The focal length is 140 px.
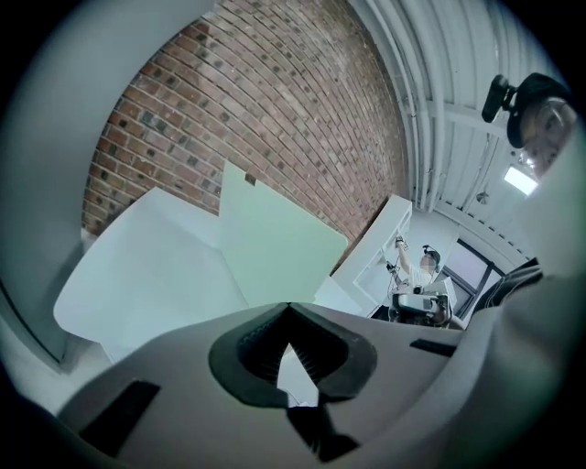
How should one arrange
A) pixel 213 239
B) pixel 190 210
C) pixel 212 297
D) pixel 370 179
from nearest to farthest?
pixel 212 297
pixel 213 239
pixel 190 210
pixel 370 179

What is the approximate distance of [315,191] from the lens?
922 millimetres

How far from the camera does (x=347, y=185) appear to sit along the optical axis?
105.5 centimetres

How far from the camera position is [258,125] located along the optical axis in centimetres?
54.5

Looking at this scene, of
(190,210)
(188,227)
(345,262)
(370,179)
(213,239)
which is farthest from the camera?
(345,262)

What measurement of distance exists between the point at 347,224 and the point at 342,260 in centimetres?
50.6

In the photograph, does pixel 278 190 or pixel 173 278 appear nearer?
pixel 173 278

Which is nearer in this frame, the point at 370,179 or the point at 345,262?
the point at 370,179

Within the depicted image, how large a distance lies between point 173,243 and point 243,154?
497 mm

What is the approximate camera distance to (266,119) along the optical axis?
0.545m

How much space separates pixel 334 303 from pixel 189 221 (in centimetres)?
76.8

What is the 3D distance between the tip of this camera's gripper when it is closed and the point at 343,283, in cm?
158.6

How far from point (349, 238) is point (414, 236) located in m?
1.653

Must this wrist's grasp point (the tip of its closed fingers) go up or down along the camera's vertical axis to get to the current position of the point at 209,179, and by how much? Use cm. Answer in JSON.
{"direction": "up", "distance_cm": 30.5}

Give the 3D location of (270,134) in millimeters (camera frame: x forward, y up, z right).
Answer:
(592, 491, -105)

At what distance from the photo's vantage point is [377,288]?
1615 millimetres

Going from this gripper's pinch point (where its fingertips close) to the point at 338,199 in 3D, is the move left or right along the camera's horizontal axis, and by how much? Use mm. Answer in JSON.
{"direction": "right", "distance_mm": 371}

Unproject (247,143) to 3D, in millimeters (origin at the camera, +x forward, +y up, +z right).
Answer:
(565, 424, -207)

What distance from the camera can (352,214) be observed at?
129.9 centimetres

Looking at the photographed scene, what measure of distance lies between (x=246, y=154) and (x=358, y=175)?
3.033ft

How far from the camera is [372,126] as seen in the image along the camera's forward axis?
0.870 meters

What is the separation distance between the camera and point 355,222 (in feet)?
4.611

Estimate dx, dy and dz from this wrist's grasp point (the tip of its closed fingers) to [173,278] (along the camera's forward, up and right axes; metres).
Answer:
(0.120, -0.042, -0.256)

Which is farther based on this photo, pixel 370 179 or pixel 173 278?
pixel 370 179

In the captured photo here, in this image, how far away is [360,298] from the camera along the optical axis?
1.326 m

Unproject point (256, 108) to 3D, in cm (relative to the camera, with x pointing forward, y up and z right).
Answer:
(49.5, 57.5, -16.1)

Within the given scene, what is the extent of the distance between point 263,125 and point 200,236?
1.865ft
